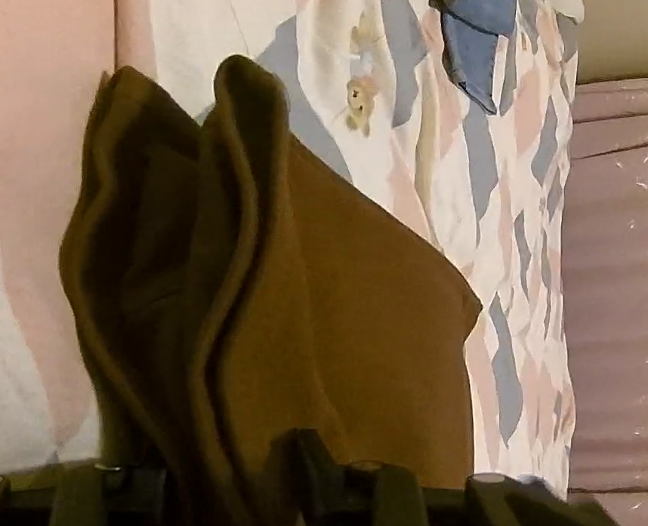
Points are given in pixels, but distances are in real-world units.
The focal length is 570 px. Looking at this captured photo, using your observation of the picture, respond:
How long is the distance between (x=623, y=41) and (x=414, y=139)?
1.766 metres

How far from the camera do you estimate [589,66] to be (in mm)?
1811

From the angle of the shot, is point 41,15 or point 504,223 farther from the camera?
point 504,223

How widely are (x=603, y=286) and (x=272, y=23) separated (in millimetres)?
1901

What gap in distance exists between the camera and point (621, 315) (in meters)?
1.765

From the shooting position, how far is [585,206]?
1887mm

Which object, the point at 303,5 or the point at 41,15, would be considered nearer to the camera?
the point at 41,15

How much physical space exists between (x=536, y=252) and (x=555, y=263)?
8.36 inches

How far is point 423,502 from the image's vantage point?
0.088 metres

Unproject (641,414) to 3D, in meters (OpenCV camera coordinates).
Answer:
(1.097, 0.479, 1.667)

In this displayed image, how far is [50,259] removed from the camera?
112mm

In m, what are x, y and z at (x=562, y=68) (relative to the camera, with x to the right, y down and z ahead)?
(0.462, -0.376, 0.978)

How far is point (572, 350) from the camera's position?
181.2 cm

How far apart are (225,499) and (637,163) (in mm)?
2107

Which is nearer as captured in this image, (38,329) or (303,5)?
(38,329)

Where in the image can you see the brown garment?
[252, 277]

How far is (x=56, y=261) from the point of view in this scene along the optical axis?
113 mm

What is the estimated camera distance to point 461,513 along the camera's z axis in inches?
3.66
